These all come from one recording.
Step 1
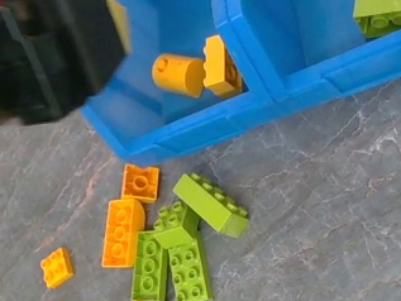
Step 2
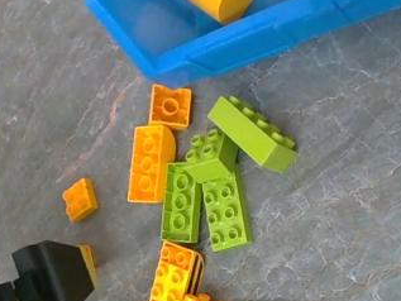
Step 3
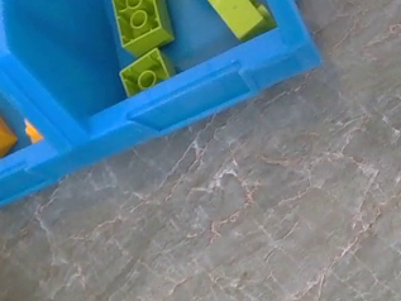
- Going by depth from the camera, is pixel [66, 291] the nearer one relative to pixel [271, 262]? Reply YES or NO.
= NO
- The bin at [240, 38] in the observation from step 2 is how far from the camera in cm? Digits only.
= 33.9
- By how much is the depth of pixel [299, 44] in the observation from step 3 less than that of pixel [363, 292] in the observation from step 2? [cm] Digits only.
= 4.5
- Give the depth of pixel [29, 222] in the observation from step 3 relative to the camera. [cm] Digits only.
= 38.4
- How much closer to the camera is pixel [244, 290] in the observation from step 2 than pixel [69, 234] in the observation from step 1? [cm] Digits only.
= 17.6
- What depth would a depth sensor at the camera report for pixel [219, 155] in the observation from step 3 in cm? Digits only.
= 32.7
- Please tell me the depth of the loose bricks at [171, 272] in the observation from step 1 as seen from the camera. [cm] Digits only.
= 44.2
